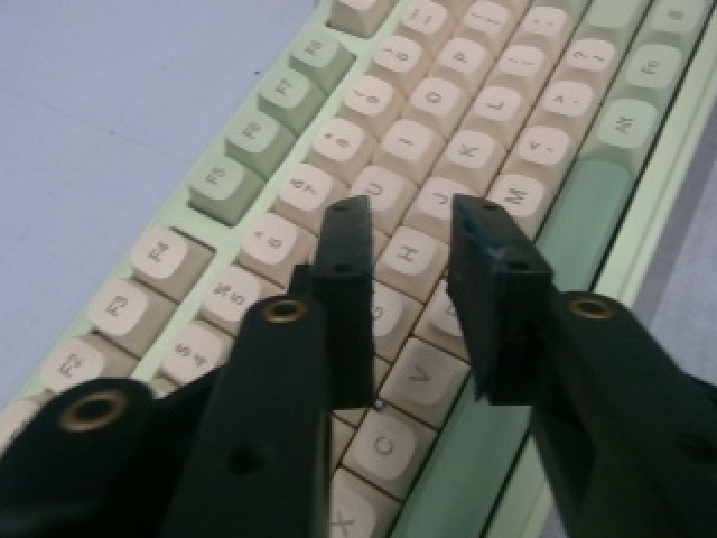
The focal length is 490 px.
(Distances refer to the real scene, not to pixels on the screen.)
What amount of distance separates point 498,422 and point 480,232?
1.92 inches

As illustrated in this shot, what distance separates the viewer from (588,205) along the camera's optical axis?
13.0 cm

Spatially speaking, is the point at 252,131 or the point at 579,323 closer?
the point at 579,323

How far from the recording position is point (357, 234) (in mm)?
93

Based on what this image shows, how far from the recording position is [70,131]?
0.779 feet

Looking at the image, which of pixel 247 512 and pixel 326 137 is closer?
pixel 247 512

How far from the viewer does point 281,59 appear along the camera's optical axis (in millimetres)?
169

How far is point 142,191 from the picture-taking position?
210mm

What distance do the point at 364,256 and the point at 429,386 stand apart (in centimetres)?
4.8

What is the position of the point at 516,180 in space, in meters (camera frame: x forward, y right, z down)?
(0.136, 0.045, -0.025)

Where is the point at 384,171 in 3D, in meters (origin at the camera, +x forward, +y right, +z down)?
(0.146, 0.008, -0.029)

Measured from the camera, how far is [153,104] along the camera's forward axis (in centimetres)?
23.2

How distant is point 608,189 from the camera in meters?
0.130

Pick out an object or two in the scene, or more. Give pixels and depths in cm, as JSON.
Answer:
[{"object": "letter keys", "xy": [449, 135], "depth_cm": 15.2}]

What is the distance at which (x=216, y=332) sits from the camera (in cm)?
13.3

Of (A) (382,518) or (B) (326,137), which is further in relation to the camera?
(B) (326,137)

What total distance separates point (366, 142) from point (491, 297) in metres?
0.085

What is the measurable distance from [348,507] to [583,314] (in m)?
0.070
